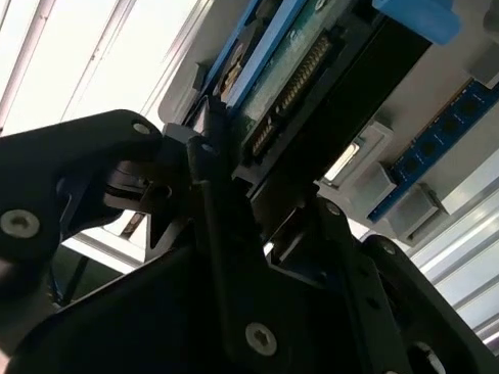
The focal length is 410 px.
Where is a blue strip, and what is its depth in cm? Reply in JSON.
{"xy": [477, 99], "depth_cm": 23.5}
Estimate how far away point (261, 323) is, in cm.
6.7
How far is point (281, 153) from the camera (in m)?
0.106
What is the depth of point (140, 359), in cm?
6.0
